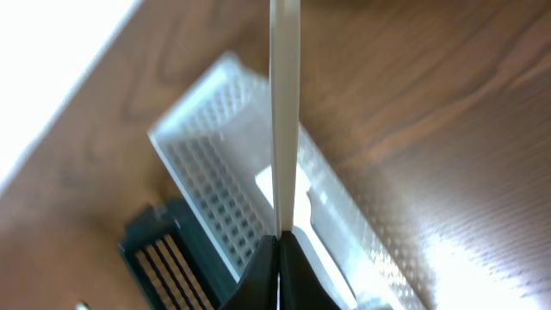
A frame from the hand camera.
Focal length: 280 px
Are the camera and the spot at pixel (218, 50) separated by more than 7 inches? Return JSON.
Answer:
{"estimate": true}
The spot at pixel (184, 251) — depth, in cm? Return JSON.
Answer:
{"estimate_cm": 37.4}
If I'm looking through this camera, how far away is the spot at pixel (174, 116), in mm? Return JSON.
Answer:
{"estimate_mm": 266}
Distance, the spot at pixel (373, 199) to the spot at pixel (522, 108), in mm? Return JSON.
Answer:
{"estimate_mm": 148}
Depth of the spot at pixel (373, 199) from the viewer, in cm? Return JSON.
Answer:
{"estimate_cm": 29.3}
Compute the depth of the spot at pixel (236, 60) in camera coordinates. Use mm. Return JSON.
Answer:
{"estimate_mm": 332}
